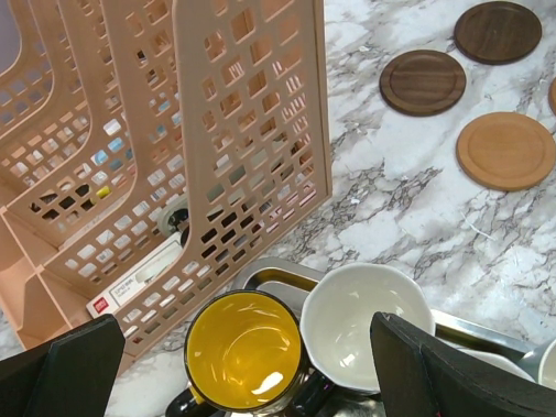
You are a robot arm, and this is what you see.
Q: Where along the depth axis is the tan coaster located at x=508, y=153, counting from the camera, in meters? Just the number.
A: 0.418
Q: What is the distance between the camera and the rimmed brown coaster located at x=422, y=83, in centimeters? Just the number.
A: 46.5
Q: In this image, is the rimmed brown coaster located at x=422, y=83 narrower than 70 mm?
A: nope
